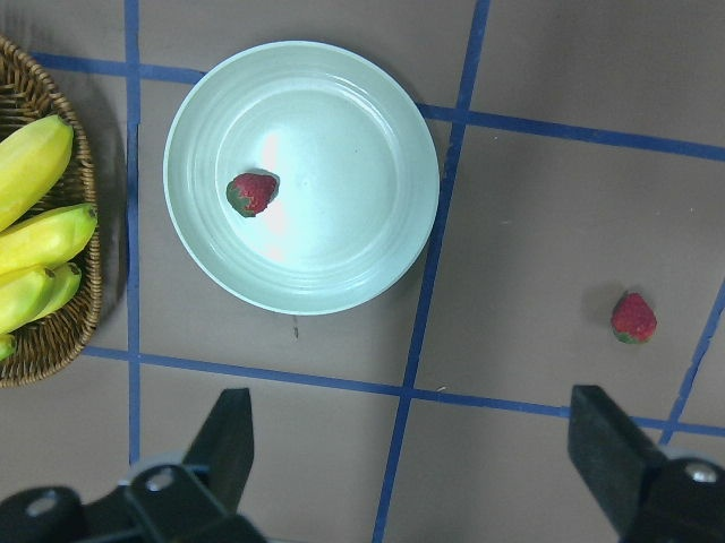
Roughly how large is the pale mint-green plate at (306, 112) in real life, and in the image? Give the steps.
True size ~ 19.5 cm
Edge pixels: (164, 178), (437, 178)
Size in the image = 437 - 164 = 273 px
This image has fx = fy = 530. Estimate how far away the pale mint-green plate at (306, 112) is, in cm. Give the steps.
Distance from the camera = focal length * true size / size in the image = 530 * 19.5 / 273 = 37.9 cm
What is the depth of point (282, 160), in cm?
39.3
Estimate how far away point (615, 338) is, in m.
0.45
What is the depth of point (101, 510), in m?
0.10
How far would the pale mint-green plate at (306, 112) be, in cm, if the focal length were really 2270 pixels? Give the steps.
Distance from the camera = focal length * true size / size in the image = 2270 * 19.5 / 273 = 162.1 cm
